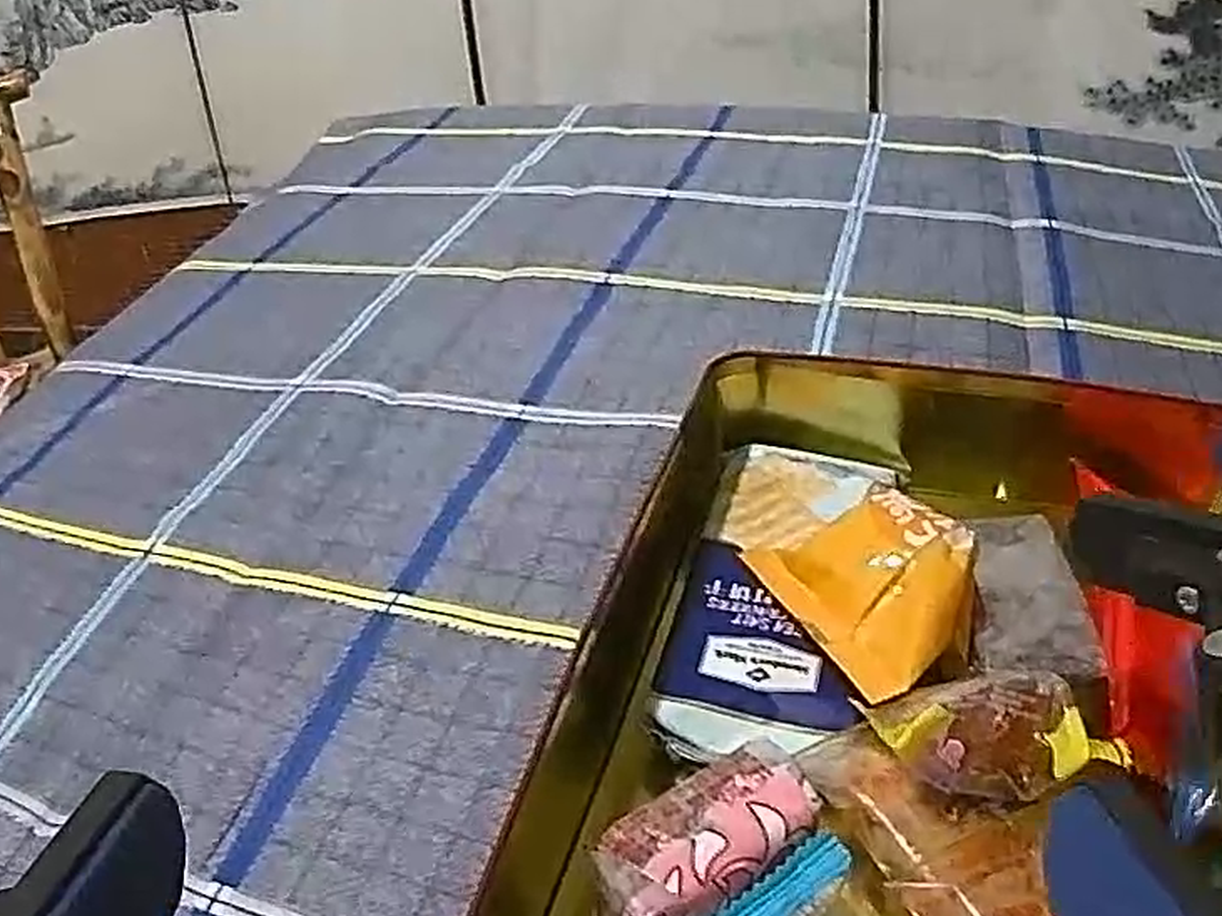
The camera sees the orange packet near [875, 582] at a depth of 240 millimeters.
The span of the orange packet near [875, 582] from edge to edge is 44 millimeters.
